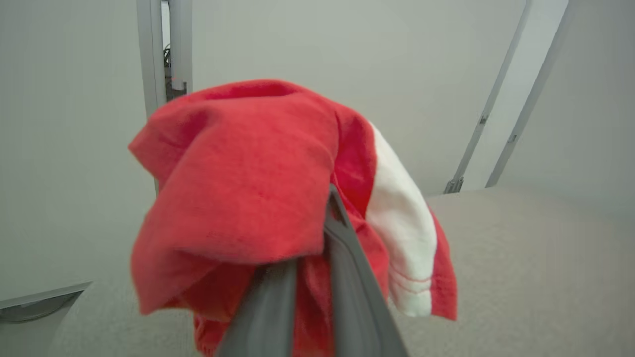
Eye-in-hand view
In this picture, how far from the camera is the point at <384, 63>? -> Roughly 25.0 in
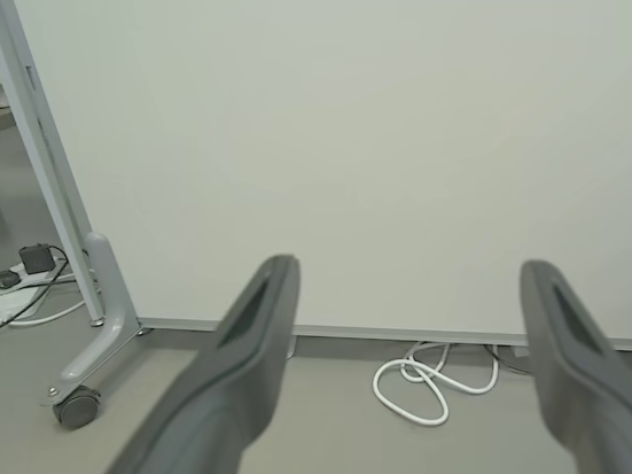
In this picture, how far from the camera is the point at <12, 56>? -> Roughly 35.2 in
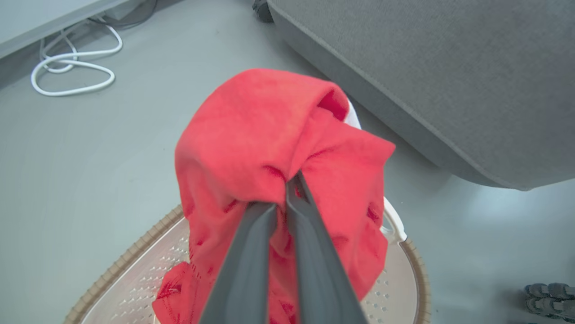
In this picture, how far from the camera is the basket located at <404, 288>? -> Roughly 8.4 in
